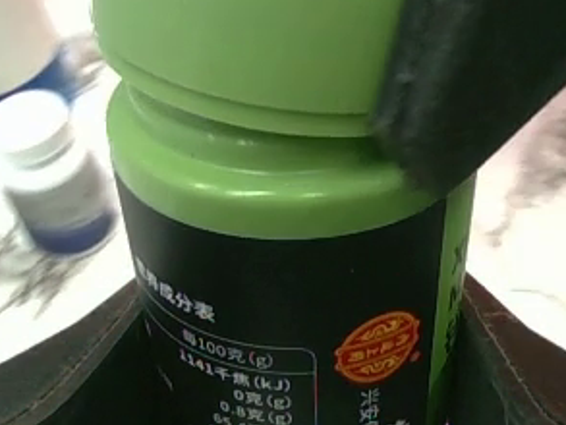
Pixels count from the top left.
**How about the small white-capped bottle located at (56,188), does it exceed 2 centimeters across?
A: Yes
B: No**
A

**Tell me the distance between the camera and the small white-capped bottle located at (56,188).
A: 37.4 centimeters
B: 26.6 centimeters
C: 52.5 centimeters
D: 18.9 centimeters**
A

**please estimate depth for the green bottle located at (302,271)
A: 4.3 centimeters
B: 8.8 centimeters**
B

